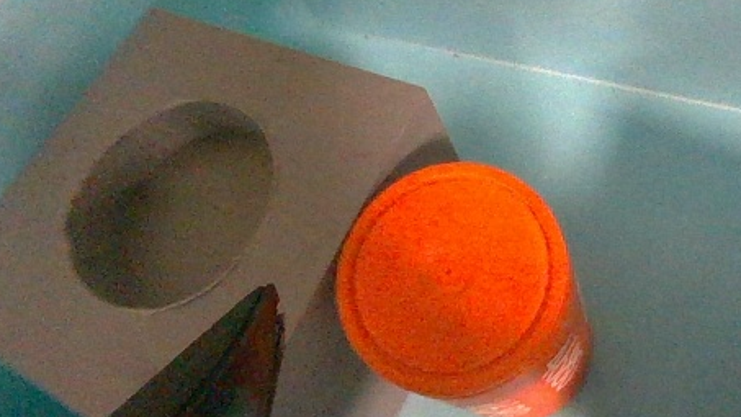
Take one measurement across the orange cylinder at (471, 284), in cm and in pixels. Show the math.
Real size ≈ 4.6 cm
Opposite edges: (434, 398), (509, 174)
Size in the image = sqrt((509 - 434)^2 + (398 - 174)^2) = 236 px
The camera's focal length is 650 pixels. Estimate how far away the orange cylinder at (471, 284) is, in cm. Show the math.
Distance = focal length * real size / size in the image = 650 * 4.6 / 236 = 12.7 cm
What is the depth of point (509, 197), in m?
0.133
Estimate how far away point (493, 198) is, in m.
0.134
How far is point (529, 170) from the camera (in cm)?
23.4
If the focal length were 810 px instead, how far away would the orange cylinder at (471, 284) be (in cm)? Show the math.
Distance = focal length * real size / size in the image = 810 * 4.6 / 236 = 15.8 cm
